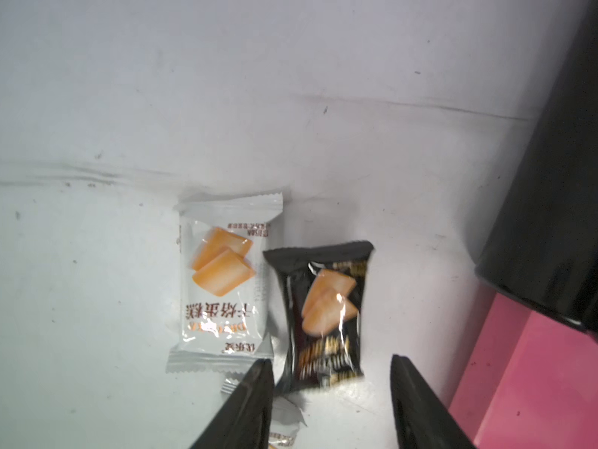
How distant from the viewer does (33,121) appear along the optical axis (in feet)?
0.406

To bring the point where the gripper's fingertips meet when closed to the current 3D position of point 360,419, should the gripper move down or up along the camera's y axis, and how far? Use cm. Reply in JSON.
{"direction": "down", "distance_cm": 6.8}

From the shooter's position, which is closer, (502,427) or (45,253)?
(45,253)

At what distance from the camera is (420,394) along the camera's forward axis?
6.9 centimetres

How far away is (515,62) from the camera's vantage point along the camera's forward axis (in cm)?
12.6

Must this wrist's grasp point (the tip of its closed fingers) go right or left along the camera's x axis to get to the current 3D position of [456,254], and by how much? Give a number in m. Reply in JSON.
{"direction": "right", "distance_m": 0.086}

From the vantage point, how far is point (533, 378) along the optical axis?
0.160 metres

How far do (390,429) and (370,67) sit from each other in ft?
0.682

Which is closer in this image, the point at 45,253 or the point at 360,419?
the point at 45,253

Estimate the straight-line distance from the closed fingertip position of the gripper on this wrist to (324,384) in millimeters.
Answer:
27

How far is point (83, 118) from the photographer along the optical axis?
0.124m

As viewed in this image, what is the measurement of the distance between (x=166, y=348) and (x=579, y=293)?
199 mm

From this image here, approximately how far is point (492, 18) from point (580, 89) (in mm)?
55

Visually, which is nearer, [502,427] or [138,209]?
[138,209]

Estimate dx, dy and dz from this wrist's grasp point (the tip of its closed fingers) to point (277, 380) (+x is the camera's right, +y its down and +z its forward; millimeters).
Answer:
(-21, 35, 54)

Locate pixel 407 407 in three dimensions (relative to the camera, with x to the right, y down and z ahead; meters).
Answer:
(0.032, 0.050, 0.071)

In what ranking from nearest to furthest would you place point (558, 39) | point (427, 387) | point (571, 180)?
point (427, 387) → point (571, 180) → point (558, 39)

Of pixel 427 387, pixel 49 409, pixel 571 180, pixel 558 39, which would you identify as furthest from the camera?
pixel 49 409

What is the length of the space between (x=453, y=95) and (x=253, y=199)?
0.119 meters

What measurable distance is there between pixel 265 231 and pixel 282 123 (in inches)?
2.05

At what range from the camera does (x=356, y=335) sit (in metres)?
0.118

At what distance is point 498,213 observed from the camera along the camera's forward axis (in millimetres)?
140

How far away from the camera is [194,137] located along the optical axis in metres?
0.127

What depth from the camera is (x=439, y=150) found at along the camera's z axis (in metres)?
0.133

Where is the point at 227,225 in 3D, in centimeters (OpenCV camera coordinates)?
(-3.5, 0.0, 12.9)

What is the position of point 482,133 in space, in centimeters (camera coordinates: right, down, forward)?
(10.3, -4.8, 13.1)

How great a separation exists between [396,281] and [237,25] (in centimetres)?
14.8
